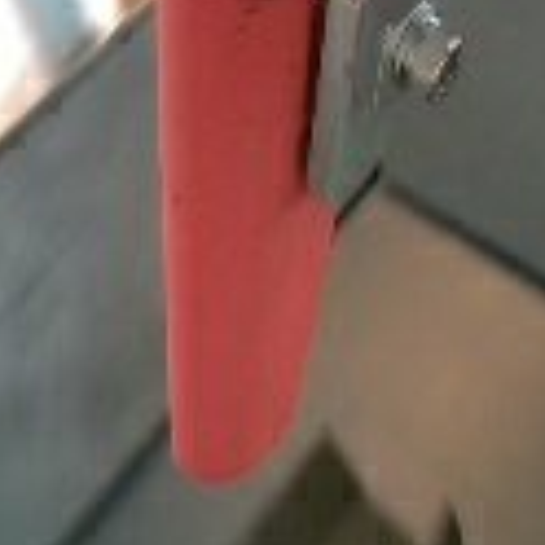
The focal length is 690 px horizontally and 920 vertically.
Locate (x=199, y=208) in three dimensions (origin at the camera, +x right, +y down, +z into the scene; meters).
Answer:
(-0.016, -0.010, 0.148)

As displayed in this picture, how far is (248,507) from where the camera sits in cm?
47.4

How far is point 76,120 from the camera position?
21.09 inches

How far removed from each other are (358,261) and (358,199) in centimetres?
5.5

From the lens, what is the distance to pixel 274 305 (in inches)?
6.67

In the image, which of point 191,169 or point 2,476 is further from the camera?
point 2,476

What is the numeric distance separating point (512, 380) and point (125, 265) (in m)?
0.285

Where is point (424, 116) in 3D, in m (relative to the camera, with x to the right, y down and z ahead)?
(0.124, -0.096, 0.569)

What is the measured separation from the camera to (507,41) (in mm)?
520

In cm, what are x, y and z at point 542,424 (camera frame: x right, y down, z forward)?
(16.9, 7.1, 44.7)

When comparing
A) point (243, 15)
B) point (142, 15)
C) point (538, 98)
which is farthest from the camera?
point (142, 15)

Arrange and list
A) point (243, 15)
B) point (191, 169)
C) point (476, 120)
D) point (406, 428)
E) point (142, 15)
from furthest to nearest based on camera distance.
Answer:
point (142, 15) > point (476, 120) > point (406, 428) > point (191, 169) > point (243, 15)

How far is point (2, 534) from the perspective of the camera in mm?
480

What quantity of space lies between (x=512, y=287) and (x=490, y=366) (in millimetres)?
54

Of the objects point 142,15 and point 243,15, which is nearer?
point 243,15

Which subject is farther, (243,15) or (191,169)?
(191,169)

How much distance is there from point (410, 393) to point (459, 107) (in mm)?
178

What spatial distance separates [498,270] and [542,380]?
7.8 centimetres

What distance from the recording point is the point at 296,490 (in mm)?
431

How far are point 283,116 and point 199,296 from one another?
4.8 cm

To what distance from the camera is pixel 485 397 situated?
0.466 metres

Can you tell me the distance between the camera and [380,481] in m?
0.457

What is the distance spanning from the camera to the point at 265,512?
425 millimetres
